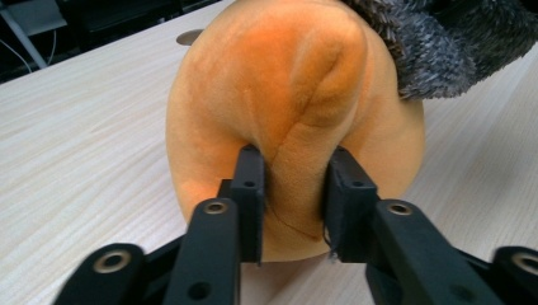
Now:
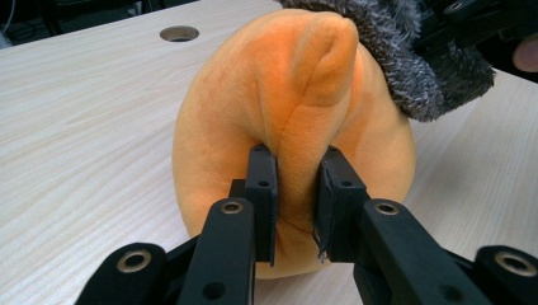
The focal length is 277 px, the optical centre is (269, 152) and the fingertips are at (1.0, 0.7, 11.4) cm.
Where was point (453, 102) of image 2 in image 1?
[486, 68]
